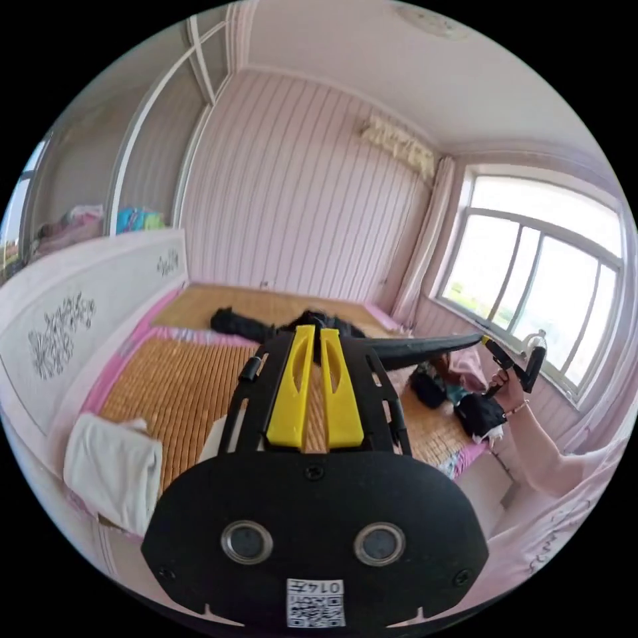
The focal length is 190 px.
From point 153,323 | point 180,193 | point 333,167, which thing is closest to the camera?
point 153,323

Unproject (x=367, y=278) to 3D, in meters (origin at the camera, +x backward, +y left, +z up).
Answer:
(-2.678, -0.678, 0.692)

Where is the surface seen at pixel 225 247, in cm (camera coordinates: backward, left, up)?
(-188.4, 110.5, 89.7)

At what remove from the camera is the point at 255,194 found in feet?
5.547

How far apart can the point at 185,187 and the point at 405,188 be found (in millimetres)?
2805

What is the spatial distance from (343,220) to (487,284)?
2.088 meters

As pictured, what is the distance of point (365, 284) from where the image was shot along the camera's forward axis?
2711 millimetres

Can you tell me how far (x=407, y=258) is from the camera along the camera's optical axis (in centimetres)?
269.7

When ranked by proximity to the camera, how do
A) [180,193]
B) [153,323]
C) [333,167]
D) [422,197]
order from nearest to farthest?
[153,323] < [180,193] < [333,167] < [422,197]

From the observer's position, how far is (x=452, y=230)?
6.919 feet

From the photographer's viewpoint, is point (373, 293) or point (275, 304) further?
point (373, 293)

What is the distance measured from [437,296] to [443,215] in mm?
1253

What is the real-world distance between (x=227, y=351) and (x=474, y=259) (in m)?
3.099

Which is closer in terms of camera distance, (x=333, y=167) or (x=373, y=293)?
(x=333, y=167)

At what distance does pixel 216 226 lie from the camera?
173.1cm

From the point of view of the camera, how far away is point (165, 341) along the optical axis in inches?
37.76

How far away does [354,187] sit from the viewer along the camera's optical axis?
1949 millimetres

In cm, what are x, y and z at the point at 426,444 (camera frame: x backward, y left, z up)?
(-78.1, -55.7, -62.9)

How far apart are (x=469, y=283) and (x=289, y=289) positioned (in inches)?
99.61

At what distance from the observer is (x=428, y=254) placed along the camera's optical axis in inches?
94.02

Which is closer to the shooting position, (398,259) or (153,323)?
(153,323)

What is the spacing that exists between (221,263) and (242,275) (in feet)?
0.979

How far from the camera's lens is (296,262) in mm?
2248
